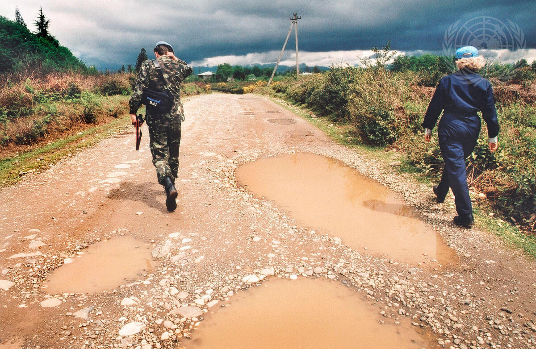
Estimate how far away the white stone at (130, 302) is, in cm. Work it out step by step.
Edge pixels: (120, 303), (137, 303)
Physical size ≈ 12.8 cm
Size in pixels = 137 - 120 = 17 px
Focal length ≈ 300 px
Depth = focal length × physical size / size in pixels = 300 × 12.8 / 17 = 225.9 cm
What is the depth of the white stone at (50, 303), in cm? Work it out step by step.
Edge pixels: (40, 304), (62, 301)
Physical size ≈ 16.6 cm
Size in pixels = √((62 - 40)² + (304 - 301)²) = 22 px
Depth = focal length × physical size / size in pixels = 300 × 16.6 / 22 = 226.4 cm
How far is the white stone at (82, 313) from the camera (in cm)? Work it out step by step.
Edge pixels: (73, 315), (94, 307)
Physical size ≈ 16.0 cm
Size in pixels = √((94 - 73)² + (315 - 307)²) = 22 px
Depth = focal length × physical size / size in pixels = 300 × 16.0 / 22 = 218.2 cm
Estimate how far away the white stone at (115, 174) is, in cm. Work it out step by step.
Edge pixels: (106, 176), (126, 172)
Physical size ≈ 34.5 cm
Size in pixels = √((126 - 106)² + (176 - 172)²) = 20 px
Depth = focal length × physical size / size in pixels = 300 × 34.5 / 20 = 517.5 cm
